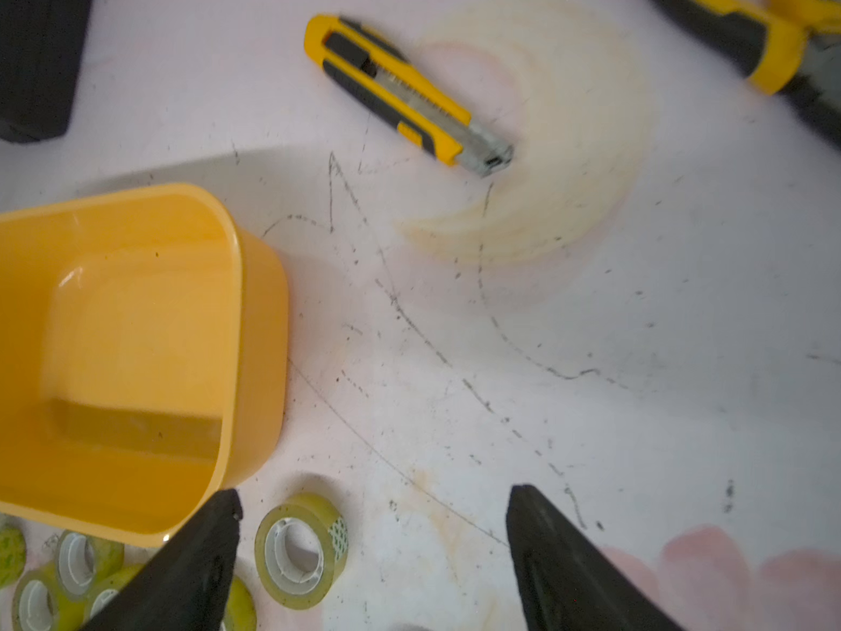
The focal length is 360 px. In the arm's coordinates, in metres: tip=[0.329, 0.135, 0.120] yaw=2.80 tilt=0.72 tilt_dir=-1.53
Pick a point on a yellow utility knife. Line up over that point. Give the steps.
Yellow utility knife: at (362, 62)
Where the gripper would land: (432, 445)
Error right in the image ≈ -0.032 m
Error up in the image ≈ 0.202 m
Image right, in the arm's axes = (cos(yaw), sin(yaw)) = (cos(2.80), sin(2.80)) = (-0.942, 0.335)
Image up, in the arm's axes = (-sin(yaw), cos(yaw)) = (-0.335, -0.942)
Move = error right × image right + error up × image up = -0.032 × (-0.942, 0.335) + 0.202 × (-0.335, -0.942) = (-0.038, -0.201) m
Target = tip + move = (0.329, 0.135) + (-0.038, -0.201) = (0.291, -0.066) m
Distance to move = √((-0.038)² + (-0.201)²) = 0.205 m
Lined up before moving (within 0.02 m)? 0.205 ≥ 0.02, so no
